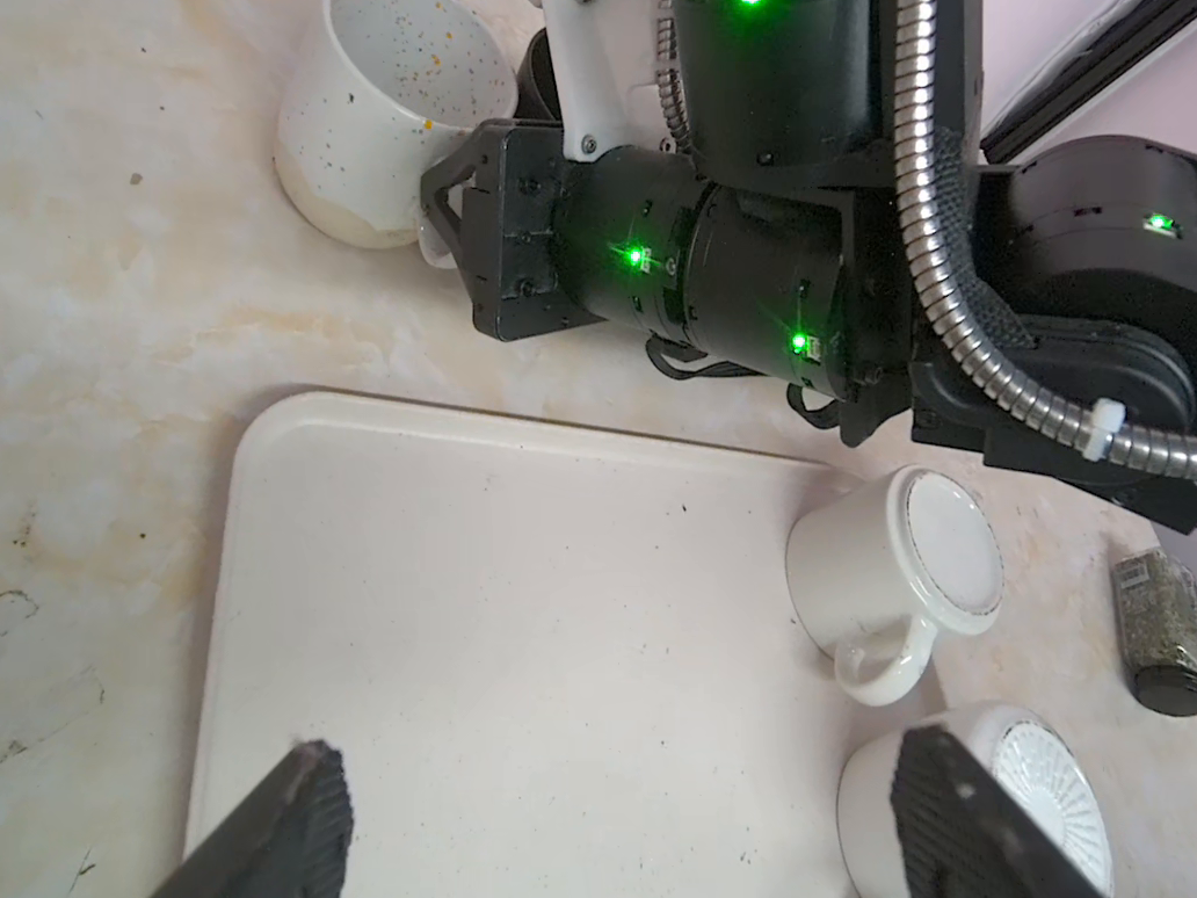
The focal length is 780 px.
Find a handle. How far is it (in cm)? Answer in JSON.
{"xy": [879, 670], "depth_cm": 37.3}
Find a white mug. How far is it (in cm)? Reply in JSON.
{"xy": [887, 558], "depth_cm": 37.8}
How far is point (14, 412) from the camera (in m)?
0.278
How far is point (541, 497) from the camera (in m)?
0.374
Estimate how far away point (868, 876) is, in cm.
36.1
